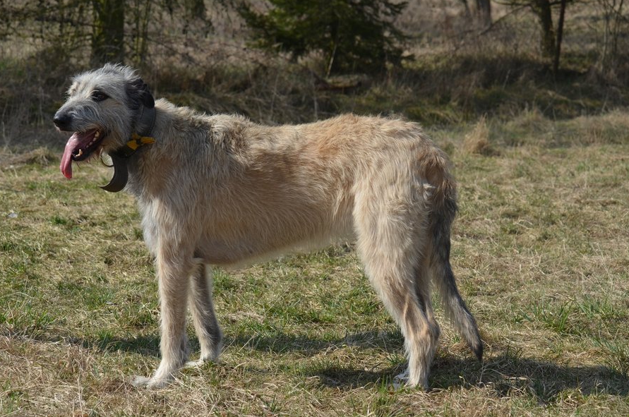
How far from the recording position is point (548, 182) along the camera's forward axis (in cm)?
889

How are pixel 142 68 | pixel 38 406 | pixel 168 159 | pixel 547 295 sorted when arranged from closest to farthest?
pixel 38 406 < pixel 168 159 < pixel 547 295 < pixel 142 68

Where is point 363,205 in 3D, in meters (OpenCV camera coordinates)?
(0.28, -0.02, 4.20)

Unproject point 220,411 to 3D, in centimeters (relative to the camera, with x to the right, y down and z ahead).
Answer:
(-48, 105, 374)

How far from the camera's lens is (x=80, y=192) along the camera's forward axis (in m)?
8.18

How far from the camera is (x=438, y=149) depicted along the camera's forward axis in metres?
4.37

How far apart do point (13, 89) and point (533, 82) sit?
9860mm

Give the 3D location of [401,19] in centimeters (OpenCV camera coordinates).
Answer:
(228, -497, 1915)

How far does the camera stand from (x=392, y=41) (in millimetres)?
14614

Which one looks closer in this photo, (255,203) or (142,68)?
(255,203)

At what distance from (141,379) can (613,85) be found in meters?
13.4

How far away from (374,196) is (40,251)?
347 centimetres

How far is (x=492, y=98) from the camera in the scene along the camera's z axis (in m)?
14.1

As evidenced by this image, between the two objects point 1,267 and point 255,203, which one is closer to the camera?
point 255,203

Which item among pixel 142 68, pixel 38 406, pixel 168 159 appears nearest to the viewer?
pixel 38 406

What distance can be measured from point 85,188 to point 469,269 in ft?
15.1

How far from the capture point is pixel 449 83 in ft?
46.6

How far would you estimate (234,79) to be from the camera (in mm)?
12707

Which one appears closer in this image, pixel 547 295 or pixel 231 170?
pixel 231 170

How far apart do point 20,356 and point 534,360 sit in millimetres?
3155

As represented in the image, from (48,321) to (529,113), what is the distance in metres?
10.1

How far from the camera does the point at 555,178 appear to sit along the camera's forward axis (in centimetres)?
907

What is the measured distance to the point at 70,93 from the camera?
4.45 meters
